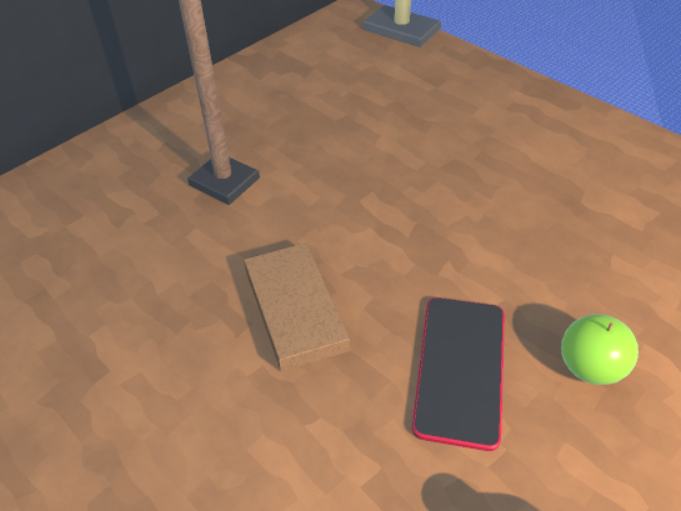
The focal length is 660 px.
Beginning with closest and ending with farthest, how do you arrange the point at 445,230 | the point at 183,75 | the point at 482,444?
the point at 482,444 < the point at 445,230 < the point at 183,75

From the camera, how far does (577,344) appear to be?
1.872ft

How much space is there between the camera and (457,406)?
573 mm

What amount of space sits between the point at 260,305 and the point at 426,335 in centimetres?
15.9

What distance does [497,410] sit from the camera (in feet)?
1.872

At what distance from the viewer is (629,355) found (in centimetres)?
56.2

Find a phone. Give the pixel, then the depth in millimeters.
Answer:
[460, 375], 594 millimeters

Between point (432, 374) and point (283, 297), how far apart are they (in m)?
0.158

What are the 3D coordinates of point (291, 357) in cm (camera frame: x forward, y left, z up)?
(59.6, 4.4, -9.3)

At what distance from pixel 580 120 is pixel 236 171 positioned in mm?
431

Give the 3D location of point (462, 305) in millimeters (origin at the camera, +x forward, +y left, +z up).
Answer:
(646, -117, -48)

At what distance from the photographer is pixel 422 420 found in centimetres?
56.5

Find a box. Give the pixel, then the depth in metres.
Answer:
(296,306), 0.632 metres

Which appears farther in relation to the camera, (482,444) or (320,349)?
(320,349)

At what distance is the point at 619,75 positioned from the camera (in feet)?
7.372

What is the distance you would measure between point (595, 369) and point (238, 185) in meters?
0.419

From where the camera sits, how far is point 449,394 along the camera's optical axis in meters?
0.581

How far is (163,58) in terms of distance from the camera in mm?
886

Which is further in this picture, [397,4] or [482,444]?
[397,4]
